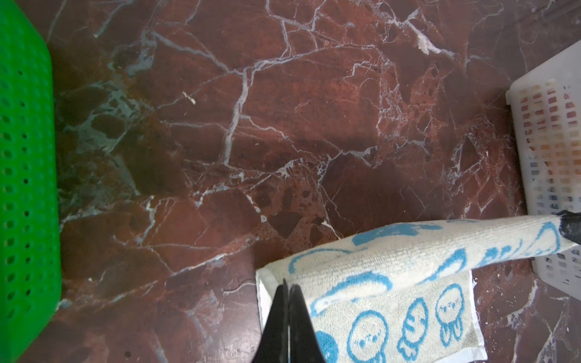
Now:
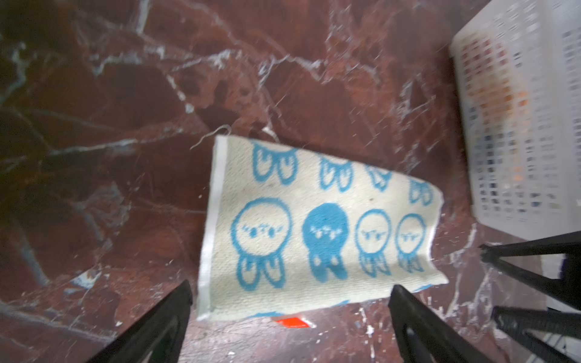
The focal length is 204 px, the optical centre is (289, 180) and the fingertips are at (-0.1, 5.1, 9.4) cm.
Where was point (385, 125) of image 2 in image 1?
[436, 194]
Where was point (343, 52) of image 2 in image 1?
[393, 132]
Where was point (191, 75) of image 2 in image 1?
[264, 190]
